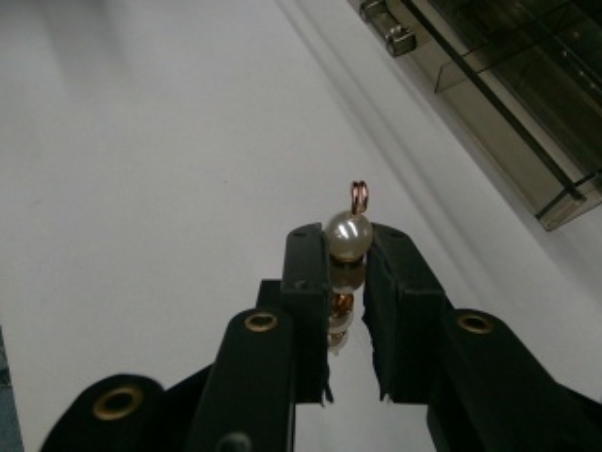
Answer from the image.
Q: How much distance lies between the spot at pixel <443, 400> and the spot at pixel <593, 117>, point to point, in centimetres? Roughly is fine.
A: 20 centimetres.
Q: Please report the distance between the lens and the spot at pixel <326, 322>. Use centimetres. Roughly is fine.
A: 7 centimetres.
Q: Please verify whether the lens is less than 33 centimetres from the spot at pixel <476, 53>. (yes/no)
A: Yes.
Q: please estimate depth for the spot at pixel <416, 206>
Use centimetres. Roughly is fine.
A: 21 centimetres.
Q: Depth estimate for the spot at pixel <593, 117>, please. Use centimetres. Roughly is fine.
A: 20 centimetres.
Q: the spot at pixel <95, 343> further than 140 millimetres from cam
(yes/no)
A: Yes.
